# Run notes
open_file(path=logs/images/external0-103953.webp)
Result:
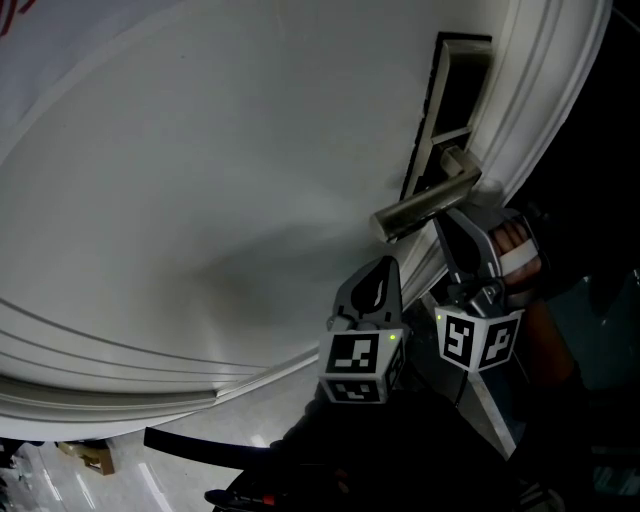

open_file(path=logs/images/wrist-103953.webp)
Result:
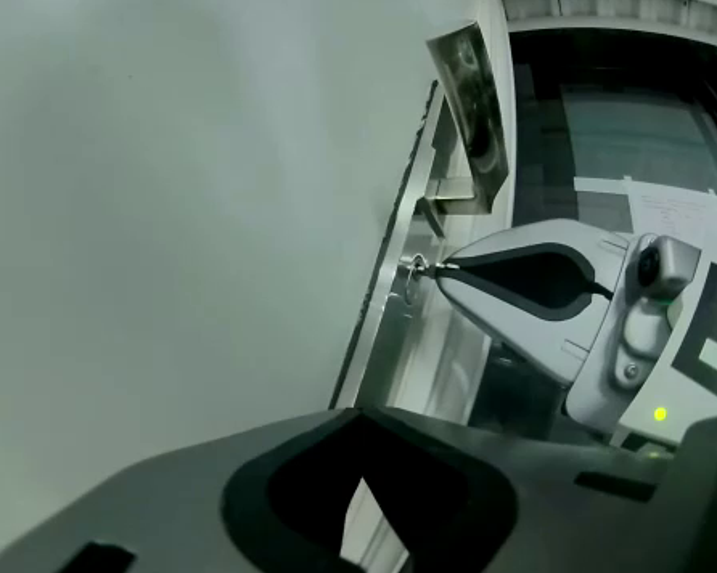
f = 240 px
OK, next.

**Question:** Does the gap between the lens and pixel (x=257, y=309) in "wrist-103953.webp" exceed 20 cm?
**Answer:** No

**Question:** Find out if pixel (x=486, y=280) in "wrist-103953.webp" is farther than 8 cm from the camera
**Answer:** Yes

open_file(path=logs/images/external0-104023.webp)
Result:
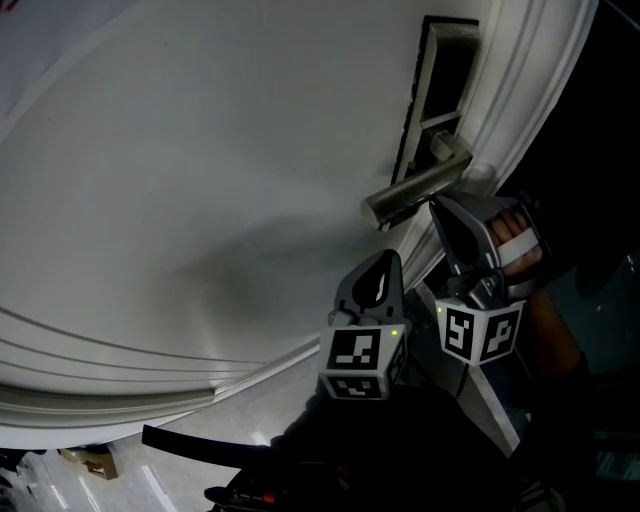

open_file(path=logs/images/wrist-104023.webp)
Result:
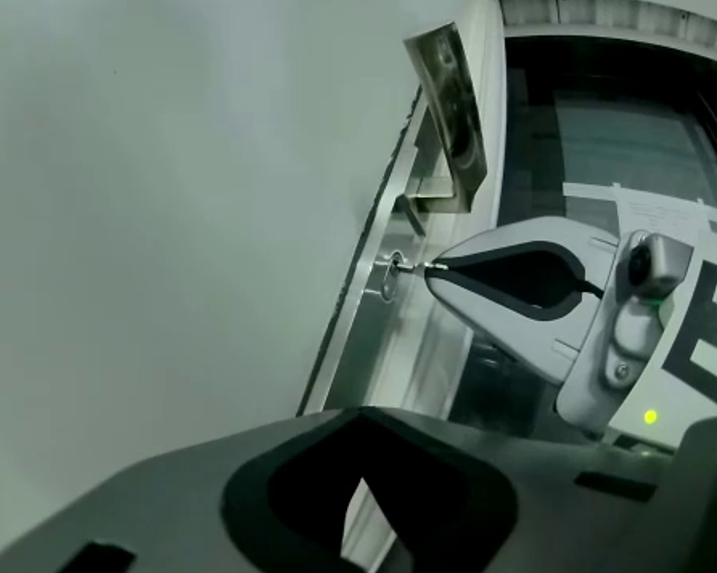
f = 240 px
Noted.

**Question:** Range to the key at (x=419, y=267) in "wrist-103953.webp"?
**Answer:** Its depth is about 18 cm.

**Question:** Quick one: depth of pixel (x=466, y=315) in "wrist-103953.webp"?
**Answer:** I'd estimate 15 cm.

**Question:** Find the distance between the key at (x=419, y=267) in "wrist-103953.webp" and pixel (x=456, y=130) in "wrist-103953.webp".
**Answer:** ~18 cm

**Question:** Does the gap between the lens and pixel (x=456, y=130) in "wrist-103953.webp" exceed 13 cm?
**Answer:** Yes

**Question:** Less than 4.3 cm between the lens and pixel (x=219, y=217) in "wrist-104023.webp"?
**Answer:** No

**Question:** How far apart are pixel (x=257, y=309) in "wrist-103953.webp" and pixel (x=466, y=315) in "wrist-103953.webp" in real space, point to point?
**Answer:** approx 12 cm

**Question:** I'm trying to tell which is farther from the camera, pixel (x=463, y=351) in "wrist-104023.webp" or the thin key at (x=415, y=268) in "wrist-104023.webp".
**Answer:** Pixel (x=463, y=351) in "wrist-104023.webp" is further.

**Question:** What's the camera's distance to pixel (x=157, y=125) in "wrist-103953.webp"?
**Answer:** Close to 6 cm.

